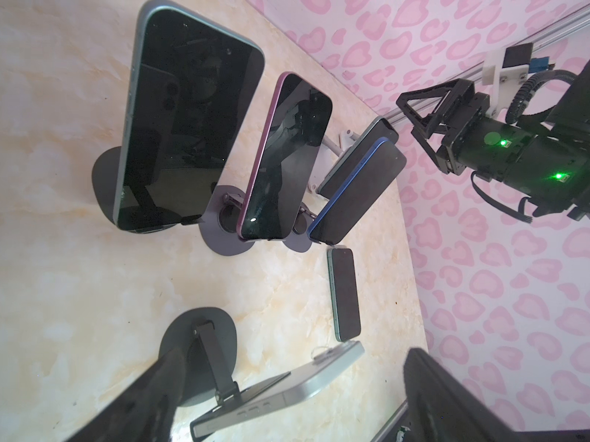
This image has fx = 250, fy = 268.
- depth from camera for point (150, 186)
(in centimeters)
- Roughly 17.0 cm.
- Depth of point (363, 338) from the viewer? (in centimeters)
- Its depth is about 46.7 cm.
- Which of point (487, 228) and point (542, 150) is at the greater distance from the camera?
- I'd go with point (487, 228).
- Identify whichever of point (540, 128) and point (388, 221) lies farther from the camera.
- Farther: point (388, 221)
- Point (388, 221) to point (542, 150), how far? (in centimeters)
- approx 41.7 cm
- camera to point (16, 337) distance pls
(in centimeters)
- Its depth is about 16.6 cm.
